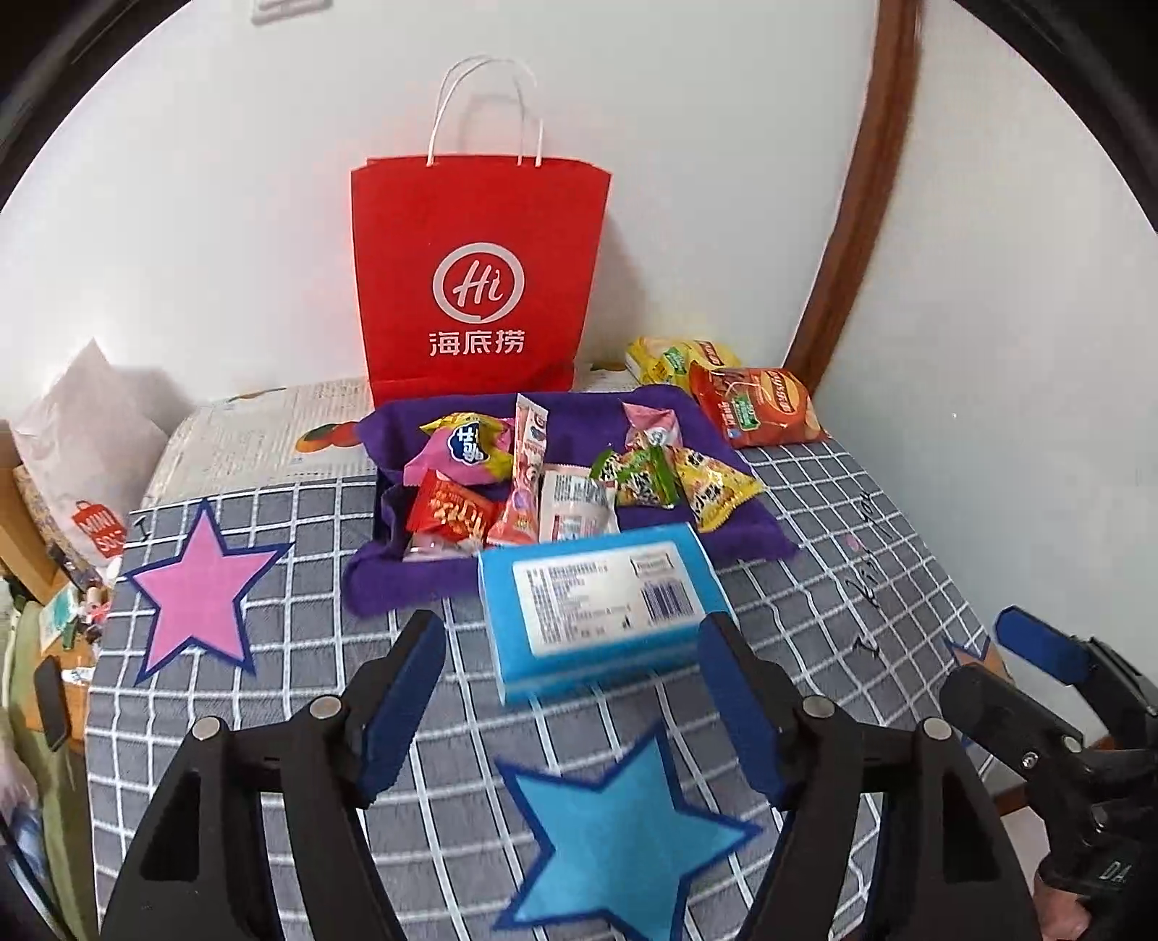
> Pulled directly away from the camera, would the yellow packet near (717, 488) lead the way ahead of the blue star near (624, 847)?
Yes.
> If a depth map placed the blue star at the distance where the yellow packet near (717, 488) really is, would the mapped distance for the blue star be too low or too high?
Too high.
